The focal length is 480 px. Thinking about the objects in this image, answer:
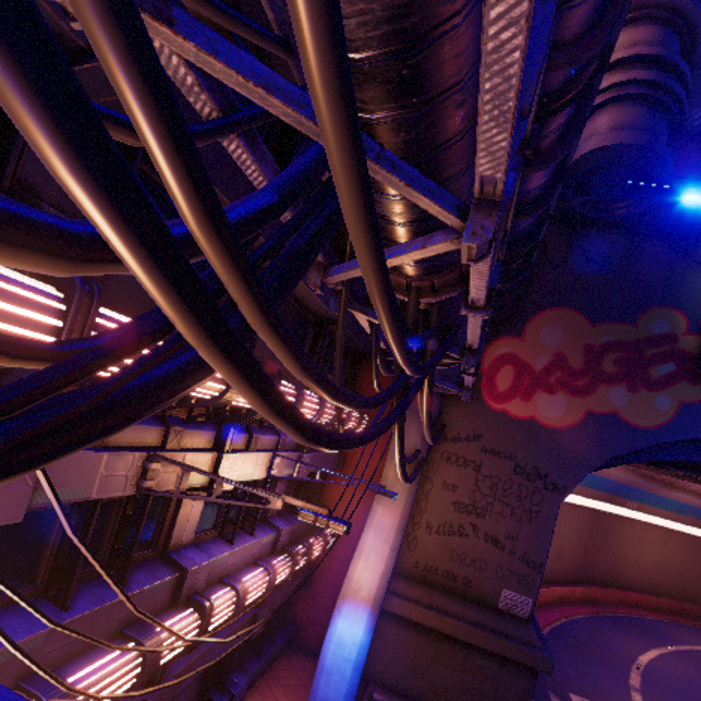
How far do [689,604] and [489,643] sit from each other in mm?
44375

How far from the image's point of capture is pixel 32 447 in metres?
1.34

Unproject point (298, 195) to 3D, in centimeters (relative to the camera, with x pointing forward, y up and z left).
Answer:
(310, 97, 33)

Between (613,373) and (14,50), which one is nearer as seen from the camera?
(14,50)

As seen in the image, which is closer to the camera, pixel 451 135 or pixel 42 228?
pixel 42 228

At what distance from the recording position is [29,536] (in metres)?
6.11

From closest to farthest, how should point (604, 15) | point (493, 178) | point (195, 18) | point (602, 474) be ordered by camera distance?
point (195, 18), point (493, 178), point (604, 15), point (602, 474)

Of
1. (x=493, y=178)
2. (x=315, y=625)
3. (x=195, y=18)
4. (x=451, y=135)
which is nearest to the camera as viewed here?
(x=195, y=18)

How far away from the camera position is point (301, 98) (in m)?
2.77

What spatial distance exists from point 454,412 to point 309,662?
421 inches

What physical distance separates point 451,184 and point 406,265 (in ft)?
5.17

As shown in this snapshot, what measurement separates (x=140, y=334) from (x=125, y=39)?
2.72 feet

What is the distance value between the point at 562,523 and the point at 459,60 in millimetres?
40280

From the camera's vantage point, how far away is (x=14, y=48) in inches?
28.2

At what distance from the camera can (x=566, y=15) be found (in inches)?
202

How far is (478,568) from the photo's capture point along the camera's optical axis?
49.9 ft

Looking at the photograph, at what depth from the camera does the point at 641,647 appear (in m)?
31.4

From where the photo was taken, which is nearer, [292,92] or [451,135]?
[292,92]

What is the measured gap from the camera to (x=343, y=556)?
18.1 metres

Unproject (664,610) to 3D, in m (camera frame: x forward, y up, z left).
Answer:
(43.99, -24.35, -29.22)

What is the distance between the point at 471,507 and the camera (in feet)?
51.4

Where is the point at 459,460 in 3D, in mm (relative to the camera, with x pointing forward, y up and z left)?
(16049, -3760, -3644)

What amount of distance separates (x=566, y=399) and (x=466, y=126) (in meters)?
14.1
